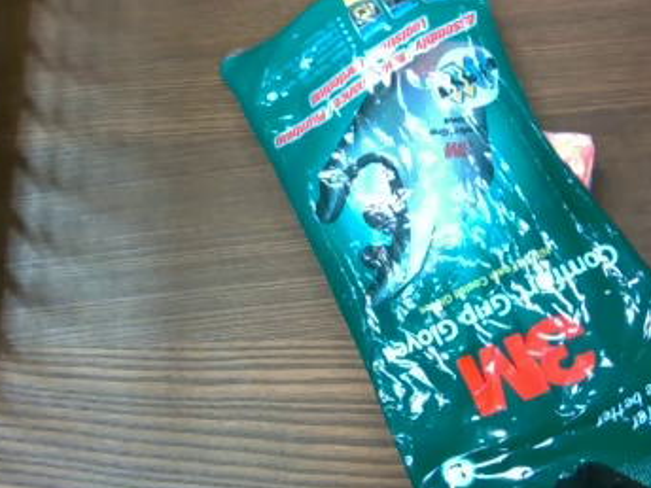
camera range to pixel (315, 120) (meters) = 0.327
est. distance pixel (195, 337) to pixel (492, 233) (meters) = 0.164
pixel (284, 381) camera range (meters) = 0.325
point-to-point distance pixel (315, 120)–pixel (351, 273) (meters) = 0.083
depth reading for pixel (161, 445) (meters) = 0.321
pixel (424, 188) distance from viewpoint (meters) = 0.304
